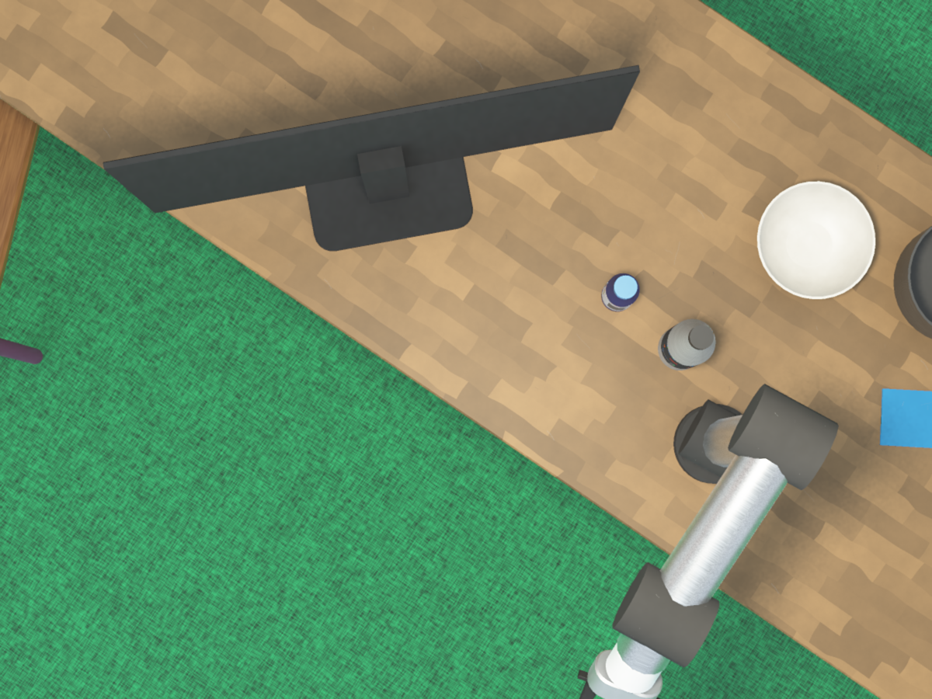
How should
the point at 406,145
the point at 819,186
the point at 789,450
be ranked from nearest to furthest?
the point at 789,450 → the point at 406,145 → the point at 819,186

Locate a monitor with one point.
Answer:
[380, 158]

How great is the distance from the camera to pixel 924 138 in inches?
136.23

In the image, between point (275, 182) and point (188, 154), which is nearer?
point (188, 154)

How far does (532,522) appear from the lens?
3413 millimetres

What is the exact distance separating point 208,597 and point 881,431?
130.7cm

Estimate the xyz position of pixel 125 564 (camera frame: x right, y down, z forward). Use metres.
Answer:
(-0.596, 0.376, 3.402)

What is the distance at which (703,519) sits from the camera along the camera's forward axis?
2.093 metres

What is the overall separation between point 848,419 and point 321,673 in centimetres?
117.3

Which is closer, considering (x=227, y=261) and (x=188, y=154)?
(x=188, y=154)

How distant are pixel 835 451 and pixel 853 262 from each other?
25.9 centimetres

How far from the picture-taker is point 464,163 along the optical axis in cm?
265.6

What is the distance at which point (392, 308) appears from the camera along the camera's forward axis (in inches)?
104.41

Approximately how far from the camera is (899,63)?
346.8 centimetres

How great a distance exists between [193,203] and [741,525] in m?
0.879

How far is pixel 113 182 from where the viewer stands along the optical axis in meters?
3.443

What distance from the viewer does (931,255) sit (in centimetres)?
265.9

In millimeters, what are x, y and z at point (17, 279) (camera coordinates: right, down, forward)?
(-791, -123, 3431)
